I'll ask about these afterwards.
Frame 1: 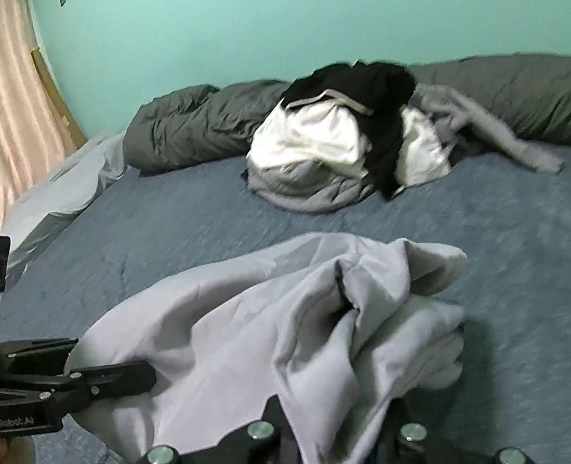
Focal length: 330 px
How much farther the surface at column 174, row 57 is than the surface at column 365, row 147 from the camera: 643 millimetres.
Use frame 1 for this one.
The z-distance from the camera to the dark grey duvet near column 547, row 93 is 523 millimetres.
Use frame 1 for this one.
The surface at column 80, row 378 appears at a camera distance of 127 millimetres.
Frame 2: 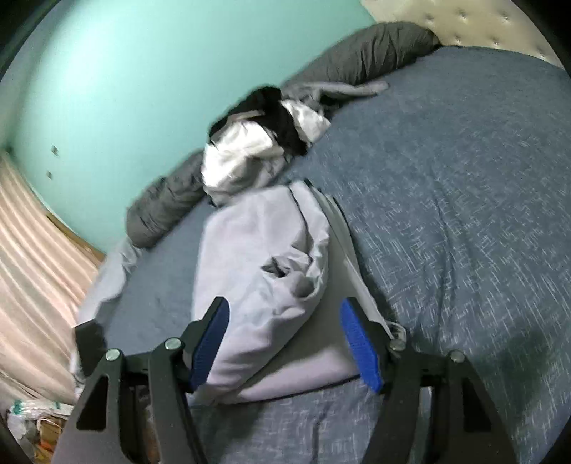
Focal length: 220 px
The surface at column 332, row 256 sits 223 millimetres from the camera.
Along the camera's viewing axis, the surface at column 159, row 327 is 441 millimetres out.
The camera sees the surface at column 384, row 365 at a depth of 68 millimetres.
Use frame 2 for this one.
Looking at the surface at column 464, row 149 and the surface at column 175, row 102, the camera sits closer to the surface at column 464, row 149.
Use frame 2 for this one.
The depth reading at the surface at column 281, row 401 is 192 millimetres.
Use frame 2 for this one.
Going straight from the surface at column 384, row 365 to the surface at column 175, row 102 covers 1304 millimetres.
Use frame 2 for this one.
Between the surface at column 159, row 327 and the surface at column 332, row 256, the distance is 454 millimetres.
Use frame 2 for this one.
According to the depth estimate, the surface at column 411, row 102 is 371 millimetres from the camera.
